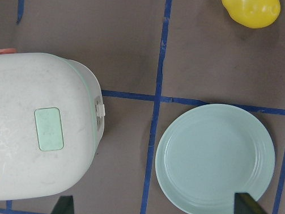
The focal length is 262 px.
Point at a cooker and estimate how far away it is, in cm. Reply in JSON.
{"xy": [18, 126], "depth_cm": 26.9}
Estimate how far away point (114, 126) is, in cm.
46.2
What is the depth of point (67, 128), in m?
0.273
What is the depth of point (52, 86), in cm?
26.6
